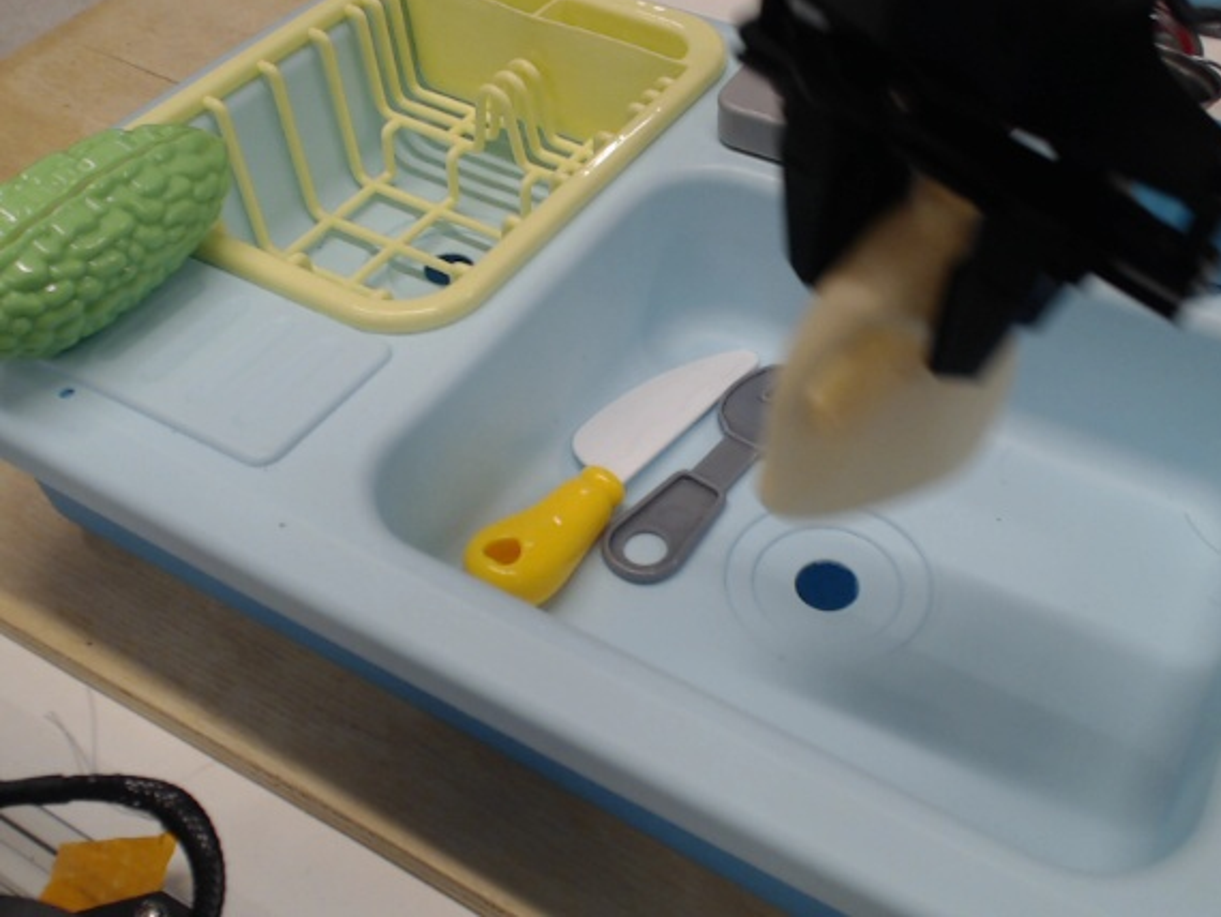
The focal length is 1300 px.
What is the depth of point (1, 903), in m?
0.256
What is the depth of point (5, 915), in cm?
25.4
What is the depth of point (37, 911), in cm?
25.5
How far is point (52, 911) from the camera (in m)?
0.255
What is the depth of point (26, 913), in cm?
25.4
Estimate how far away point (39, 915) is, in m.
0.254
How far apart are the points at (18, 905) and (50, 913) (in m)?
0.007
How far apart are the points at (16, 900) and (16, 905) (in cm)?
0.1
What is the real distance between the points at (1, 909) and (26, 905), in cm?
0.5
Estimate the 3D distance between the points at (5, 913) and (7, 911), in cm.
0.0
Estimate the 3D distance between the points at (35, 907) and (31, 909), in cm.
0.1
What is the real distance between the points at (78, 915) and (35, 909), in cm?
0.9
